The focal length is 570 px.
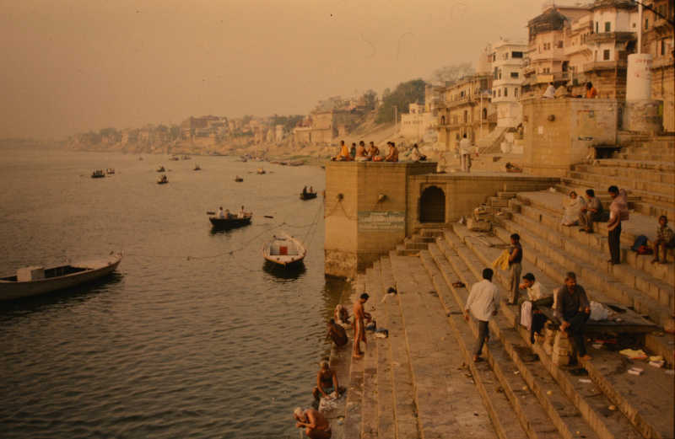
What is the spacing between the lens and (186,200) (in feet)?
172

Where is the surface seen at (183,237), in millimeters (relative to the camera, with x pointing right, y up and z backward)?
(-8285, -953, -30922)

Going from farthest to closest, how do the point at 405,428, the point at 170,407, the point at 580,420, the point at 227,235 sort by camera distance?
the point at 227,235
the point at 170,407
the point at 405,428
the point at 580,420

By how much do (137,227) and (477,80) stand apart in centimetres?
3802

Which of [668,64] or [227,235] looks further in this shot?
[227,235]

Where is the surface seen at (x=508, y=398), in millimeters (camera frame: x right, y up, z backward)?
(1863, -1959, -6266)

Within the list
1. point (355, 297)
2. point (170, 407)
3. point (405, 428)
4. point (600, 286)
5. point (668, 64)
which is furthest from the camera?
point (668, 64)

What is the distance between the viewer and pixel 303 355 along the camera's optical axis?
1211 cm

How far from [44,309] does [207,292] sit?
477 centimetres

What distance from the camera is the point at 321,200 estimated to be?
49625 millimetres

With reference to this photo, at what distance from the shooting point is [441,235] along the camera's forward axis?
15.6 meters

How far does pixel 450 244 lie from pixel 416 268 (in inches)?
41.9

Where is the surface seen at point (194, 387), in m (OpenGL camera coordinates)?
(-2.70, -3.17, -10.85)

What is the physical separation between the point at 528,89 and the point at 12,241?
36398 millimetres

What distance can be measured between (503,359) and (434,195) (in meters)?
10.4

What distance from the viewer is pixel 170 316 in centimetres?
1576

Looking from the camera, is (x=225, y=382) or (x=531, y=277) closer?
(x=531, y=277)

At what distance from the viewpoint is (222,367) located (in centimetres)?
1174

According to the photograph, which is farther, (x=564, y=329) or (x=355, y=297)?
(x=355, y=297)

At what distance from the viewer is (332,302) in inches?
629

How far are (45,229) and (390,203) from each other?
1030 inches

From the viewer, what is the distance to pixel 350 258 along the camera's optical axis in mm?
16625

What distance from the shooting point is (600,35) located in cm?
3394
